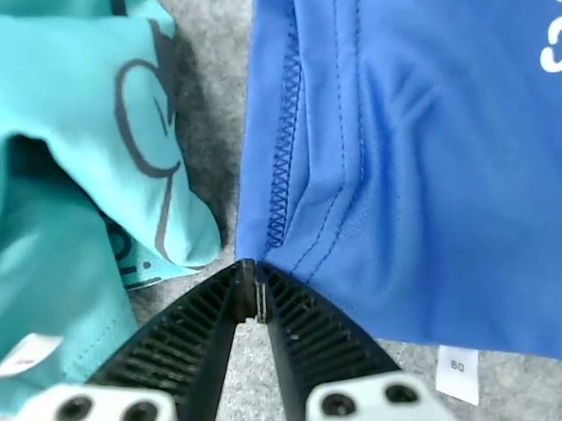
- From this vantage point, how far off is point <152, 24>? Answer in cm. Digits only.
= 10.7
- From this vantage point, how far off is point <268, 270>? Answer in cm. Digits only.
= 12.1
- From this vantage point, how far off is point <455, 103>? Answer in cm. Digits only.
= 11.8
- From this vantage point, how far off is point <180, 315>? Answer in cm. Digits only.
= 9.8
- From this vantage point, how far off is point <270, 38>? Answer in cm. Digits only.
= 11.6
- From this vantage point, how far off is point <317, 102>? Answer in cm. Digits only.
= 11.9
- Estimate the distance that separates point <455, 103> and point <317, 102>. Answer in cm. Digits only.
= 4.0
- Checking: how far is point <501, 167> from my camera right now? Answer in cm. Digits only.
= 12.1
